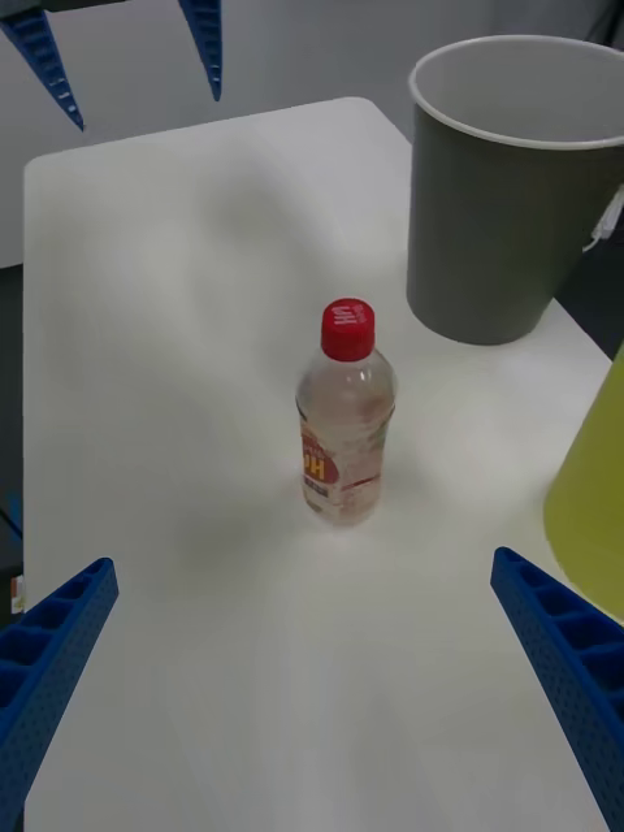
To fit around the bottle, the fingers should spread sixty-two millimetres.
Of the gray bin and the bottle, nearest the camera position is the bottle.
